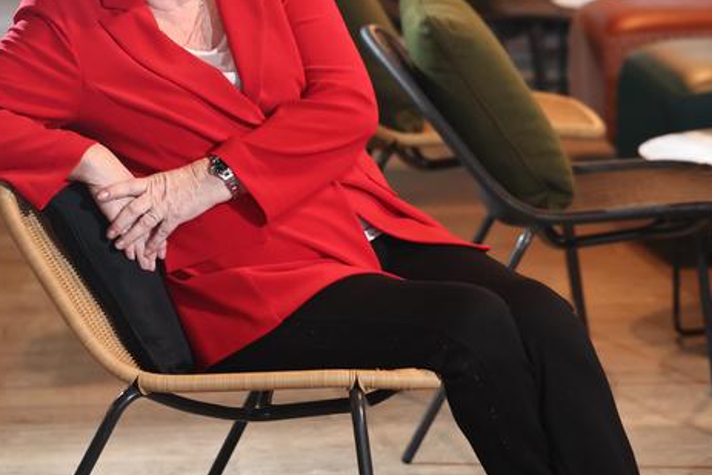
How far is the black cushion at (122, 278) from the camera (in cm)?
351.0
